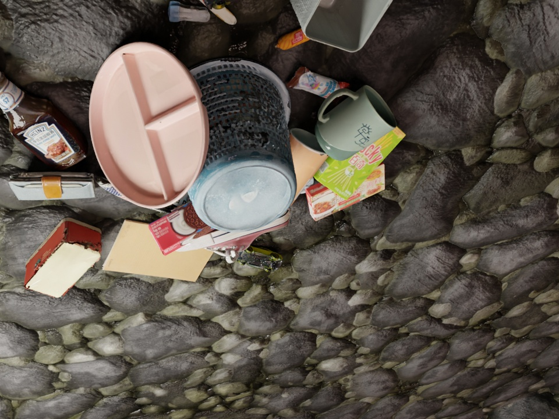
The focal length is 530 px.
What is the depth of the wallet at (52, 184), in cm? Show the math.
Edges: (9, 185), (95, 185)
True size ≈ 14.3 cm
Size in pixels = 95 - 9 = 86 px
Depth = focal length * true size / size in pixels = 530 * 14.3 / 86 = 88.1 cm
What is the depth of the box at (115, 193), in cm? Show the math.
Edges: (95, 181), (187, 202)
True size ≈ 16.5 cm
Size in pixels = sqrt((187 - 95)^2 + (202 - 181)^2) = 94 px
Depth = focal length * true size / size in pixels = 530 * 16.5 / 94 = 93.0 cm
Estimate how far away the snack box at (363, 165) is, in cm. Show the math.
Edges: (396, 126), (335, 193)
True size ≈ 16.1 cm
Size in pixels = sqrt((396 - 335)^2 + (193 - 126)^2) = 91 px
Depth = focal length * true size / size in pixels = 530 * 16.1 / 91 = 93.8 cm
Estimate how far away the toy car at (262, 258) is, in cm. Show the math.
Edges: (239, 252), (281, 264)
True size ≈ 9.4 cm
Size in pixels = sqrt((281 - 239)^2 + (264 - 252)^2) = 44 px
Depth = focal length * true size / size in pixels = 530 * 9.4 / 44 = 113.2 cm
